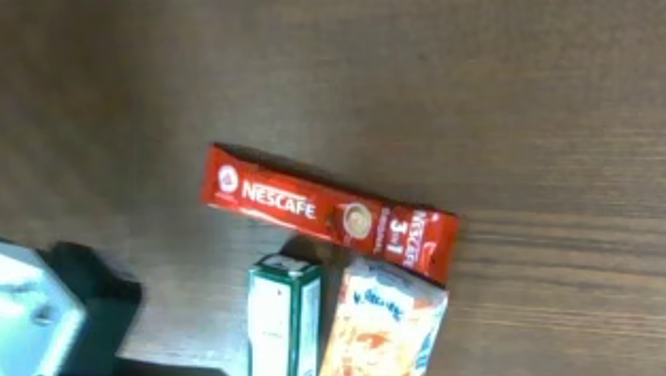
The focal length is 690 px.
The spot at (410, 162) is at a depth of 35.6 centimeters.
The depth of the spot at (406, 332) is 34.8 centimeters.
In camera coordinates, the spot at (58, 166) has a depth of 48.1 centimeters.
